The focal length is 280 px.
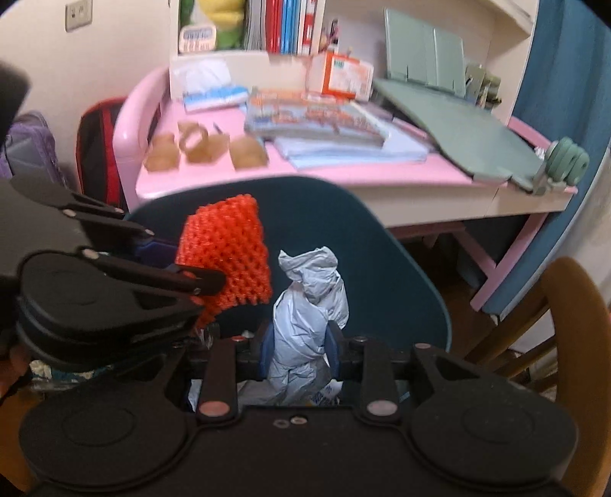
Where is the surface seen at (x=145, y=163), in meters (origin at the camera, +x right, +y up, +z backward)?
(-0.168, 0.105, -0.267)

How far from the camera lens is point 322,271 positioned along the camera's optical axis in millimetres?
131

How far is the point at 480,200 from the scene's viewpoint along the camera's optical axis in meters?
0.427

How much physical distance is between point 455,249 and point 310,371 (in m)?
1.346

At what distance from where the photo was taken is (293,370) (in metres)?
0.131

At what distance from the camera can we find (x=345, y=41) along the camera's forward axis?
2.098ft

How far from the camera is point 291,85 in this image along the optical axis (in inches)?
20.79

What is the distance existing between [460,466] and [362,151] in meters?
0.347

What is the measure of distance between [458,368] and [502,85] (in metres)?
1.212

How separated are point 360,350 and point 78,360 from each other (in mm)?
97

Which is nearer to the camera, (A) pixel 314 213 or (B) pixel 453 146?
(A) pixel 314 213

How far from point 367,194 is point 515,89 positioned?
0.983 m

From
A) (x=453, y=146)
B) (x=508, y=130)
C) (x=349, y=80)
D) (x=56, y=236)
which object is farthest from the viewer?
(x=508, y=130)

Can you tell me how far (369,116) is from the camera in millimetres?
427

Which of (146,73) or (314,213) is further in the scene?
(146,73)

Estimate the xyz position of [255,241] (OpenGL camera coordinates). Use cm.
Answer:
(-2.8, 1.2, -18.4)

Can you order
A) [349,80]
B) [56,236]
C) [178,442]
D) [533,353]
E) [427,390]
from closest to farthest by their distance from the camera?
[178,442] → [427,390] → [56,236] → [533,353] → [349,80]

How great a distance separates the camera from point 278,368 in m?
0.131

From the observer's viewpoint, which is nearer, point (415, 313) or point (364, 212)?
point (415, 313)

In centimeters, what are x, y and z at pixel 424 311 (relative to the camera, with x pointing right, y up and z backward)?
(9.8, -4.0, -20.5)

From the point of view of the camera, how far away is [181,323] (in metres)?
0.106

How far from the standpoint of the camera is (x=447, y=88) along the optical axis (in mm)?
644

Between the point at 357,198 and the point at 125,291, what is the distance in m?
0.223
